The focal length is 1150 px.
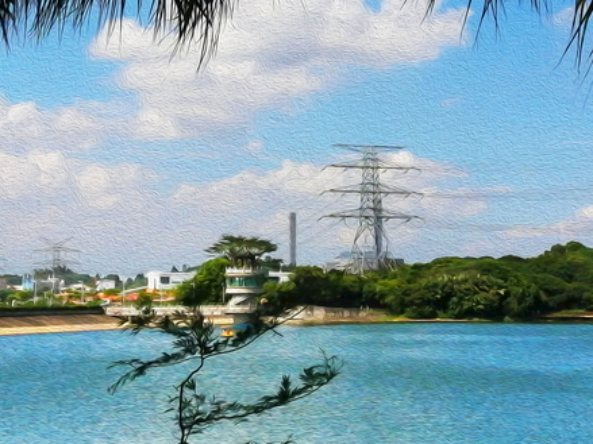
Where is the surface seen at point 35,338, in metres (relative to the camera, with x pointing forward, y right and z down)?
(24.34, -5.51, 2.45)

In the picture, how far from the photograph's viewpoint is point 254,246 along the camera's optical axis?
17.3 ft

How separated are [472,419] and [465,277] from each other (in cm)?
141

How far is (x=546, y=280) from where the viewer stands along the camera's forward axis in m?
10.9

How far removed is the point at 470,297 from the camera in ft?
34.9

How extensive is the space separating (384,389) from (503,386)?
1252mm

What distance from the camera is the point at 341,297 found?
25.2 ft

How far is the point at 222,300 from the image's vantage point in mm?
3214

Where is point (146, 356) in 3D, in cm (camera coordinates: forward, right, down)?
(314, -41, 37)

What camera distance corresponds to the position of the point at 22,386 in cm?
1427

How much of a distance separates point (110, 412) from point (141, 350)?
7.88 metres

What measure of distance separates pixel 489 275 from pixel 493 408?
1.62 m

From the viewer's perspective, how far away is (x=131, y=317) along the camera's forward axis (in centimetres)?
295

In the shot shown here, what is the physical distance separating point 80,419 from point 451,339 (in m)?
3.89

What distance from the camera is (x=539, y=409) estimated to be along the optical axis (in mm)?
11367

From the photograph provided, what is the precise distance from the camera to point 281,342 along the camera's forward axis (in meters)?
3.28

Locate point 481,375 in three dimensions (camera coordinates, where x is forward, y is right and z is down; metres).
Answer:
(12.39, 1.97, 1.64)

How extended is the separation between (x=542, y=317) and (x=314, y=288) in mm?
7422
